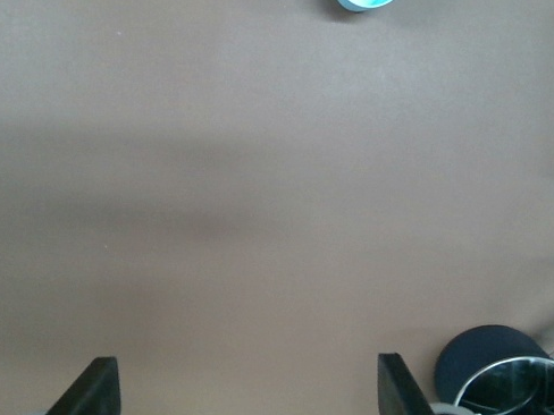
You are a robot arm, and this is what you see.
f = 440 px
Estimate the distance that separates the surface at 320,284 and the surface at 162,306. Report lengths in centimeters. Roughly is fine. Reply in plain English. 22 centimetres
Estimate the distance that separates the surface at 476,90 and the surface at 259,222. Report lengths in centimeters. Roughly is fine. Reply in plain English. 31 centimetres
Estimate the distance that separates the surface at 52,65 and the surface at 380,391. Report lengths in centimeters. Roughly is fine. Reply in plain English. 55 centimetres
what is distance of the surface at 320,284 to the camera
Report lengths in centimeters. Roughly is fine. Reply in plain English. About 59 centimetres from the camera.
